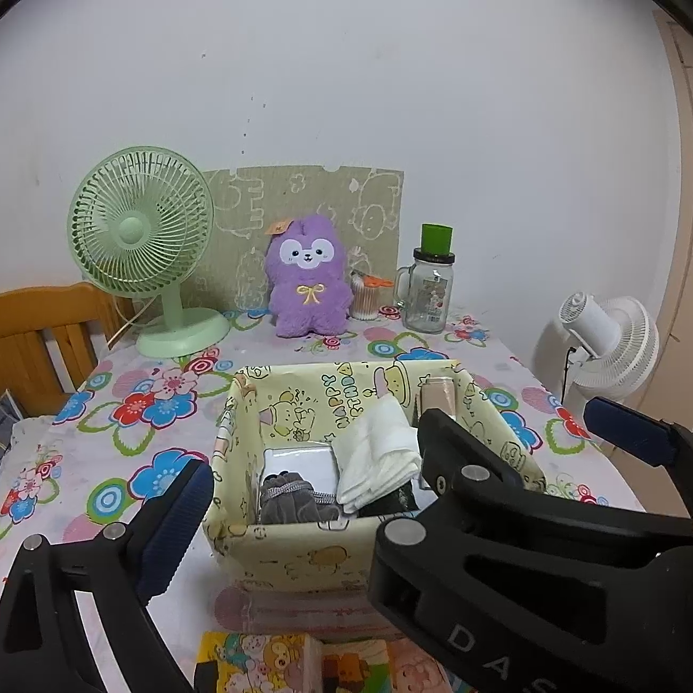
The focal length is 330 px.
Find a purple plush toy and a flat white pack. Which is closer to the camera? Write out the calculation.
Purple plush toy: at (309, 283), depth ~ 50.1 cm
Flat white pack: at (301, 461), depth ~ 28.9 cm
Comparison: 28.9 < 50.1
Closer to the camera: flat white pack
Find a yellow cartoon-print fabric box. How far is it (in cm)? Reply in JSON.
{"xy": [290, 555], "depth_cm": 14.1}
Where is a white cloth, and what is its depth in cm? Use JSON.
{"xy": [378, 453], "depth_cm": 20.7}
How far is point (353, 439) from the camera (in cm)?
25.1
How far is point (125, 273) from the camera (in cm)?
35.1
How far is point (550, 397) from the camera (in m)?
0.40
